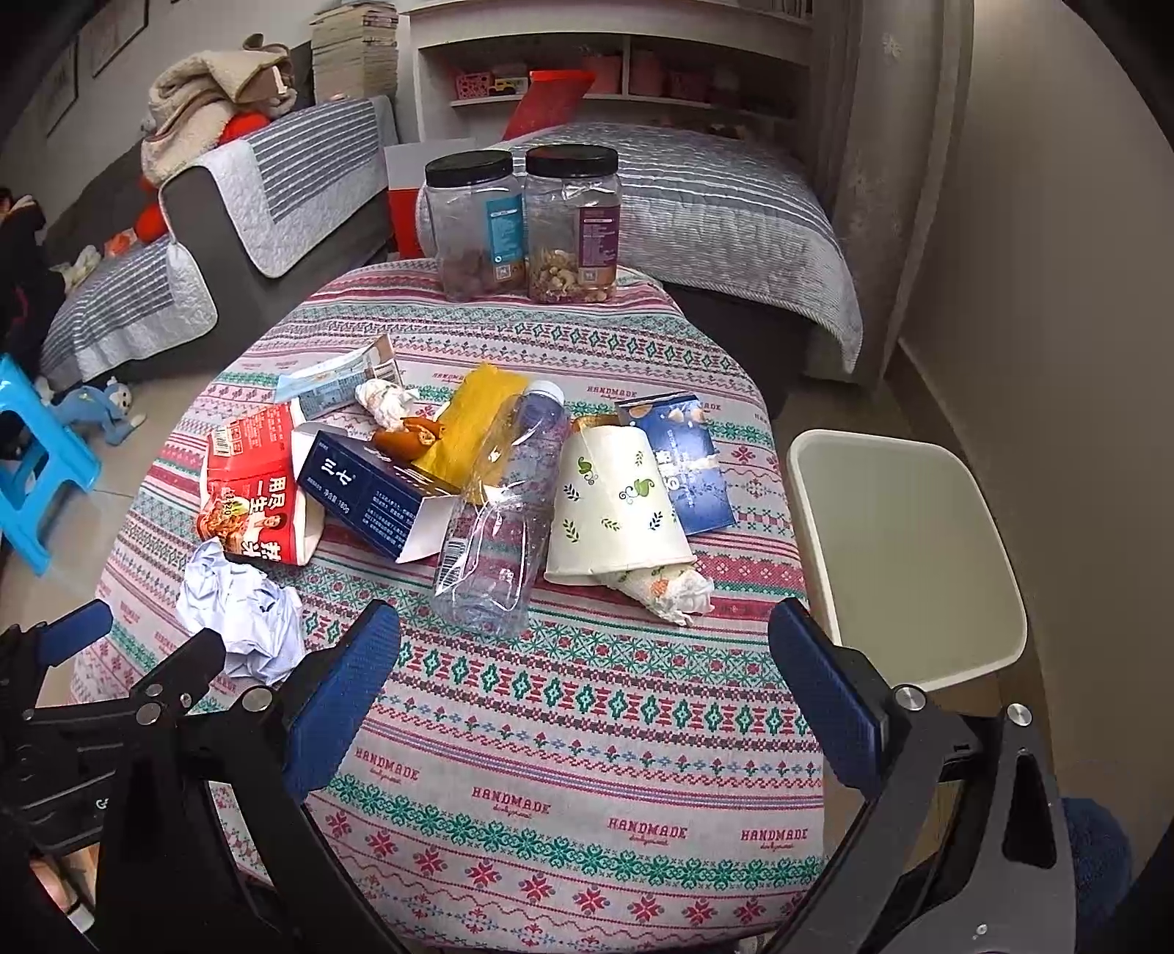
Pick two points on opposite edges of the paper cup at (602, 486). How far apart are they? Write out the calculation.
True size ≈ 8.2 cm
Edges: (589, 427), (621, 571)
Size in pixels = √((621 - 589)² + (571 - 427)²) = 148 px
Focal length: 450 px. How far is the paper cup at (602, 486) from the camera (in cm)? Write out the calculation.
Distance from the camera = focal length × true size / size in pixels = 450 × 8.2 / 148 = 24.9 cm
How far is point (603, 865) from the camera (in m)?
0.169
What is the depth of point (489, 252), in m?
0.433
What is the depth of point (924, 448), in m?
0.346
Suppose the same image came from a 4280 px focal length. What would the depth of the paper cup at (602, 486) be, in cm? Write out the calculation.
Distance from the camera = focal length × true size / size in pixels = 4280 × 8.2 / 148 = 237.1 cm
